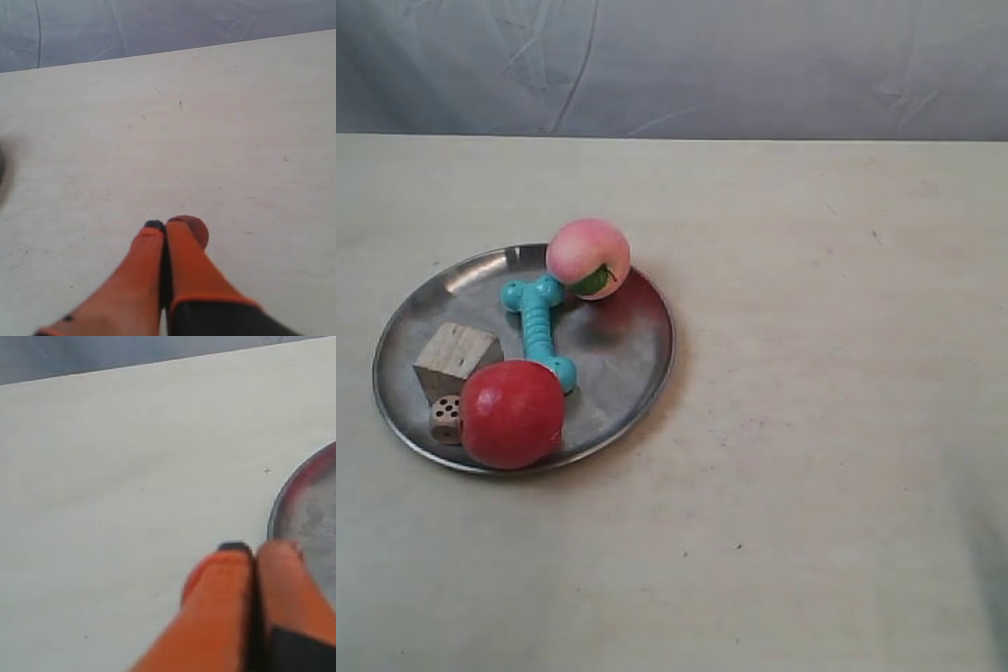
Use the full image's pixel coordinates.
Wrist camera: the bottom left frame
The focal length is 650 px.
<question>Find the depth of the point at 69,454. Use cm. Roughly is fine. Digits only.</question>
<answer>56</answer>
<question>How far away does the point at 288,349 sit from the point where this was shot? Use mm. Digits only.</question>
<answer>674</answer>
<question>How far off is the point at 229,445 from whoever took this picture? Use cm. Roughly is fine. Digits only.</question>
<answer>53</answer>
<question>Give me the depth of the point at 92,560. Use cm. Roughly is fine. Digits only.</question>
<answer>44</answer>
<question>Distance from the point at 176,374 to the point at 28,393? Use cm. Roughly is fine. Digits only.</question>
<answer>15</answer>
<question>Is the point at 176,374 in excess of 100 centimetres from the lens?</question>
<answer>no</answer>
